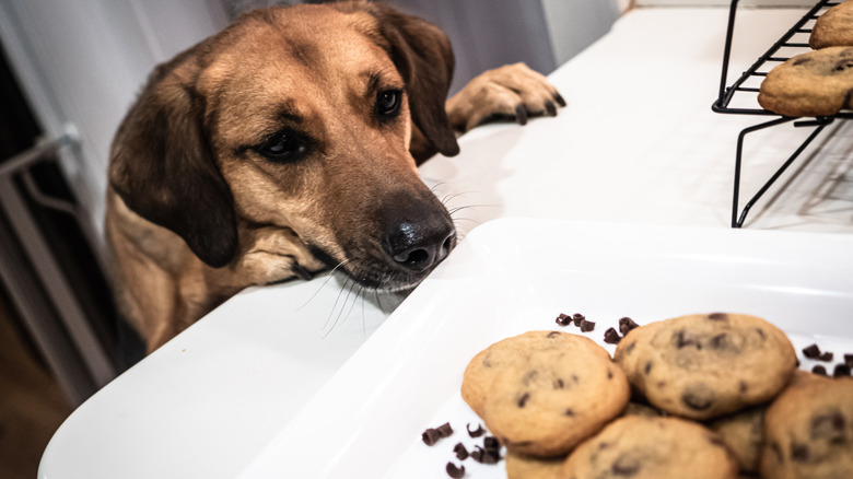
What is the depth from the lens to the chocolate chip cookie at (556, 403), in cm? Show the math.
Opposite edges: (493, 434), (609, 354)
Physical span across the view ≈ 6.3 cm
Span in pixels = √((609 − 493)² + (434 − 354)²) = 141 px
Focal length ≈ 910 px
Depth = focal length × physical span ÷ span in pixels = 910 × 6.3 ÷ 141 = 40.7 cm
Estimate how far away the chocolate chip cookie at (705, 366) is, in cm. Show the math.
Opposite edges: (631, 385), (790, 340)
Physical span across the view ≈ 7.2 cm
Span in pixels = √((790 − 631)² + (385 − 340)²) = 165 px
Depth = focal length × physical span ÷ span in pixels = 910 × 7.2 ÷ 165 = 39.7 cm
